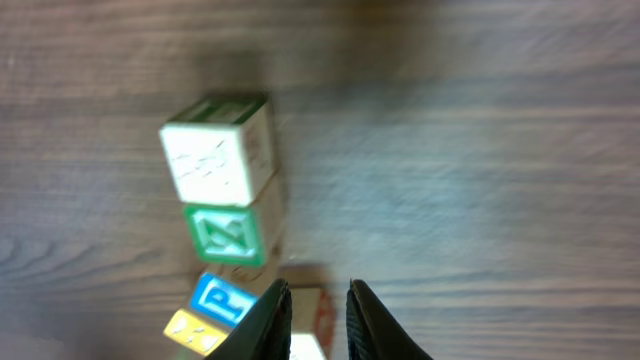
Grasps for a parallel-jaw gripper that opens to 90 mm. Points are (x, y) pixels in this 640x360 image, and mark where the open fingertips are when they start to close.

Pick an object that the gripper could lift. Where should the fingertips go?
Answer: [[167, 175], [323, 179]]

